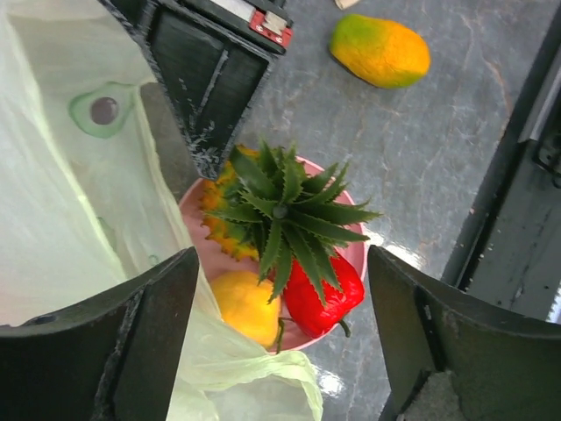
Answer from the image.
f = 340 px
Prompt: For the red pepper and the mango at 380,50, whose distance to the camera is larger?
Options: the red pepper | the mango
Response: the mango

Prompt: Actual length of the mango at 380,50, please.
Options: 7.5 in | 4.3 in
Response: 4.3 in

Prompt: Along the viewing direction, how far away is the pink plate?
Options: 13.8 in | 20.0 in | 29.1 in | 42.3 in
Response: 13.8 in

